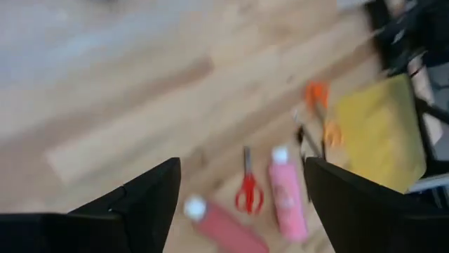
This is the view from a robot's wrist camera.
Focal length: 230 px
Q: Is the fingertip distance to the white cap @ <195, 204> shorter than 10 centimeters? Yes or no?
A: No
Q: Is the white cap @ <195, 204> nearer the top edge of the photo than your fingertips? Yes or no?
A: No
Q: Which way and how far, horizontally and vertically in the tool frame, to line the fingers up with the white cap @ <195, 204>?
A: 5.6 centimeters left, 16.4 centimeters down
